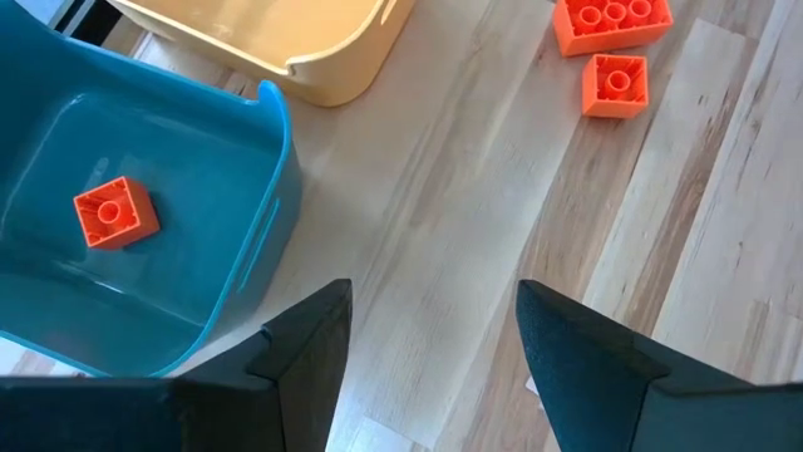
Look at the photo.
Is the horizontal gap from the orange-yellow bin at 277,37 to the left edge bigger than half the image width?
No.
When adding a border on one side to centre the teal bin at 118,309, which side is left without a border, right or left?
Right.
